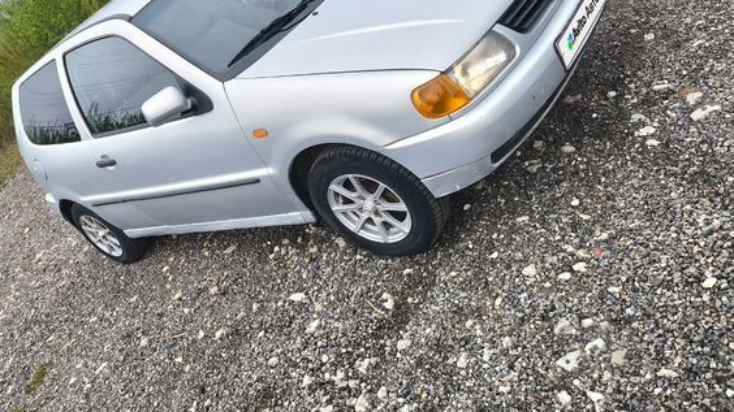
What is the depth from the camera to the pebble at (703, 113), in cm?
311.9
